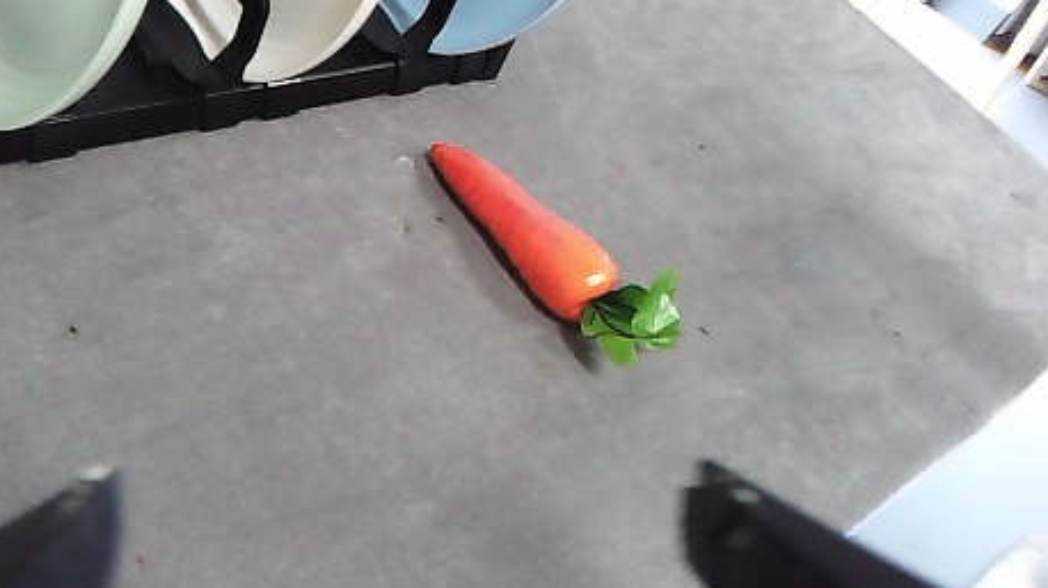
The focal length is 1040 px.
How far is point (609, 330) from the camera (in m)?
0.537
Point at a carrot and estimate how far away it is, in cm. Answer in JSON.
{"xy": [561, 264], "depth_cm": 54.2}
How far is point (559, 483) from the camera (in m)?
0.487
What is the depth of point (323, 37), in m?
0.523
